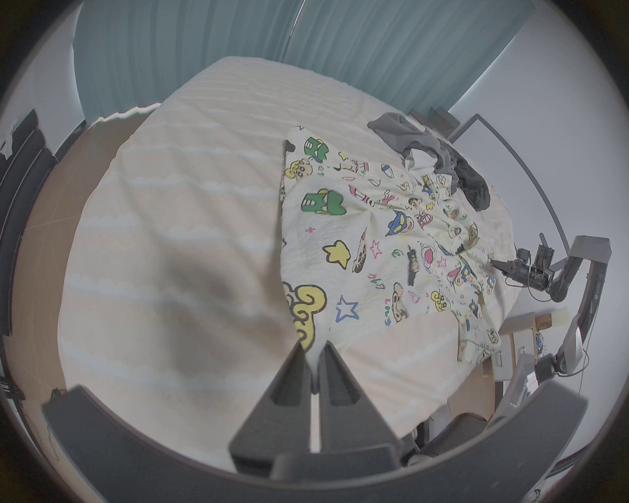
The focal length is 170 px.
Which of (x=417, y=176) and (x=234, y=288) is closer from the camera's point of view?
(x=234, y=288)

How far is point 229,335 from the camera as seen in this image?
131 millimetres

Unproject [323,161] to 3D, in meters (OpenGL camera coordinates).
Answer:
(0.014, 0.139, -0.247)

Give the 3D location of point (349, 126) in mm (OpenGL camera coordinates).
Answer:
(101, 351, -408)

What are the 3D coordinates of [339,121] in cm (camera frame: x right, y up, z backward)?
(7.2, 35.9, -40.1)

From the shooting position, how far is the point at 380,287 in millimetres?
180

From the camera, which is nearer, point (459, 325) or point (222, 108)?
point (459, 325)

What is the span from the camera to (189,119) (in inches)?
9.01

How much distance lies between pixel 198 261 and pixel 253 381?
0.123 m

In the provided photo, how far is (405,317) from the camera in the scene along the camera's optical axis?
0.192 metres

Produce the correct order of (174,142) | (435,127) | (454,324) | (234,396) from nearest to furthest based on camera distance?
1. (234,396)
2. (174,142)
3. (454,324)
4. (435,127)

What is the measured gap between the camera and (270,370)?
0.423ft

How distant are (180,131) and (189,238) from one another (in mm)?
227

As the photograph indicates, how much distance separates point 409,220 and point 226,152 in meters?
0.296

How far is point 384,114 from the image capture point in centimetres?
41.7

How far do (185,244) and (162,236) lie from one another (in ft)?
0.098

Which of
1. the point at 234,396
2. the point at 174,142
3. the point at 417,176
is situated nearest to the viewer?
the point at 234,396

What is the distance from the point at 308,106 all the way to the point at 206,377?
23.43 inches

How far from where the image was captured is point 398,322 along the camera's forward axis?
189mm

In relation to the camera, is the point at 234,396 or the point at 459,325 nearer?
the point at 234,396

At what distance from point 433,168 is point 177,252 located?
608 millimetres

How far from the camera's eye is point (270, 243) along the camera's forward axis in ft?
0.601

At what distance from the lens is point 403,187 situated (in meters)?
0.336
